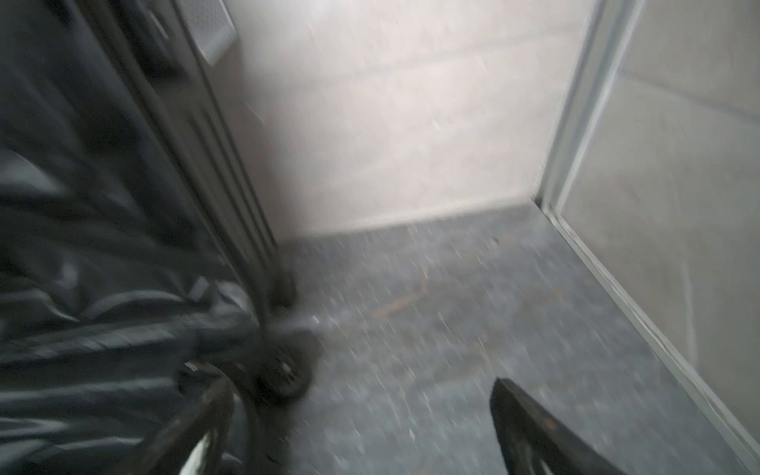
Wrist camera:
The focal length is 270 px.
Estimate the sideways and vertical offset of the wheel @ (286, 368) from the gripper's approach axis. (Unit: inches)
3.6 inches left / 6.3 inches down

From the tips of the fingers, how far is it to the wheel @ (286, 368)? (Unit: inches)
About 8.9 inches

